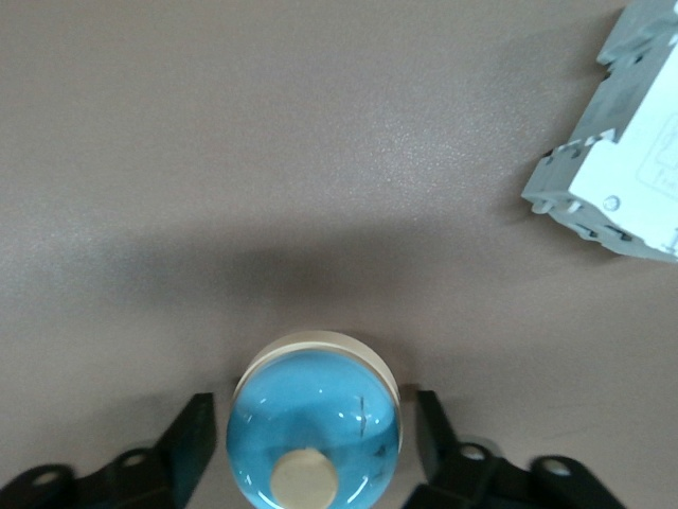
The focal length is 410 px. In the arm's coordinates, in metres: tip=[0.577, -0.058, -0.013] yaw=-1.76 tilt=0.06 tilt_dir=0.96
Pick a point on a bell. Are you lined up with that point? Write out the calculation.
Bell: at (314, 415)
Where the gripper would land: (314, 405)
Gap right in the image ≈ 0.005 m
Gap up in the image ≈ 0.017 m (as if seen from straight overhead; perspective puts the point's pixel below the landing spot)
Image right, in the arm's axes = (cos(yaw), sin(yaw)) = (cos(-1.76), sin(-1.76)) = (-0.188, -0.982)
Image up, in the arm's axes = (-sin(yaw), cos(yaw)) = (0.982, -0.188)
Move = gap right × image right + gap up × image up = 0.005 × (-0.188, -0.982) + 0.017 × (0.982, -0.188) = (0.016, -0.008) m
New position = tip + move = (0.577, -0.058) + (0.016, -0.008) = (0.593, -0.066) m
Length of the move = √(0.016² + (-0.008)²) = 0.018 m
Lined up (within 0.02 m)? 0.018 < 0.02, so yes
